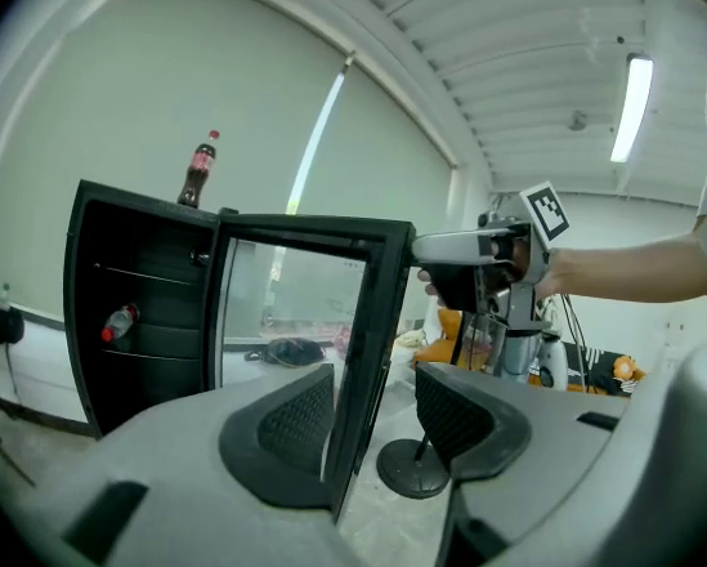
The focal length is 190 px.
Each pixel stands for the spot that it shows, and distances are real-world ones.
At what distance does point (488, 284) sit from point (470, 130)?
2598mm

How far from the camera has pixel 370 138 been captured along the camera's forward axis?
1234mm

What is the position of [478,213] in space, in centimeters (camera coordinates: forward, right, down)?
(226.4, 171.1, -95.4)

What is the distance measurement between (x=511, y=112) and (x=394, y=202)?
1.66 m

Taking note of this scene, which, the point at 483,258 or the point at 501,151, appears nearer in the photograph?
the point at 483,258

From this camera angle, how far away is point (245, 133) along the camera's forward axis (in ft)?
2.57

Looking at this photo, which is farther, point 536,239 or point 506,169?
point 506,169

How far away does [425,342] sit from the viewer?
1.88 meters

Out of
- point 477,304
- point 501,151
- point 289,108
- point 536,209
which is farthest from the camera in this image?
point 501,151

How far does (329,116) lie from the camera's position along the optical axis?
1.01 meters

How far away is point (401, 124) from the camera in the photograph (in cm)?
139.1

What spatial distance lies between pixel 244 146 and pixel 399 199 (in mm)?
1233

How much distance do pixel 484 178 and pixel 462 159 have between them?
2.169 ft

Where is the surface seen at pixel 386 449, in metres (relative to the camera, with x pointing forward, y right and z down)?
(0.962, 0.177, 0.984)

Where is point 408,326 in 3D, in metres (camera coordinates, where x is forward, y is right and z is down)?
(2.030, 0.590, 0.471)

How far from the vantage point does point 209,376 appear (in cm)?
37.7

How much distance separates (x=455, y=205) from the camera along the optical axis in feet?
6.74

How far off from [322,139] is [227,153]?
0.57 m

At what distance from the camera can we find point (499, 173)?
7.280 feet

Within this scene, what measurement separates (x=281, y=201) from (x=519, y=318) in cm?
113.2

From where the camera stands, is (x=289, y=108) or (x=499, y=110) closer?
(x=289, y=108)

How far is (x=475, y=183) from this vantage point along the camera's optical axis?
2.10m

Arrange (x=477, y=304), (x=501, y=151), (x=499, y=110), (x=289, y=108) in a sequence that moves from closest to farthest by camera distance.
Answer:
(x=477, y=304) < (x=289, y=108) < (x=499, y=110) < (x=501, y=151)
